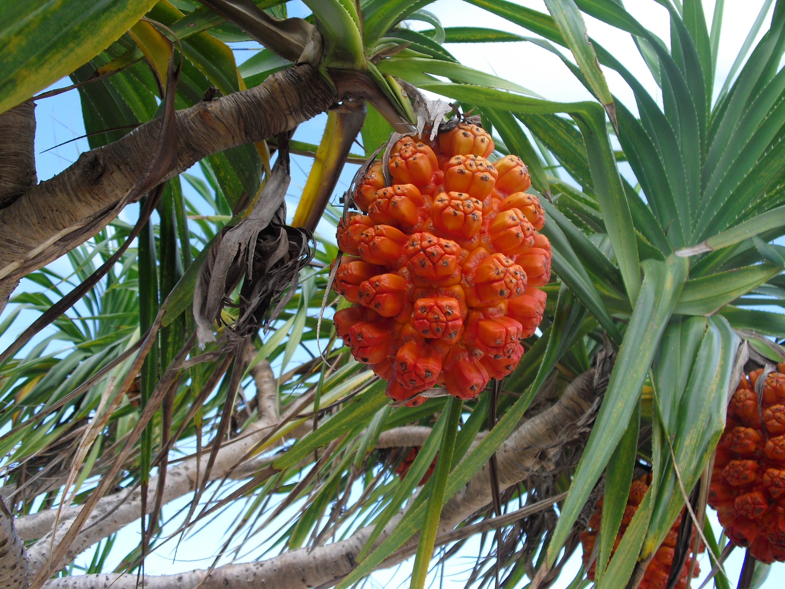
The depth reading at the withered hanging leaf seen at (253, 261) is 0.511 m.
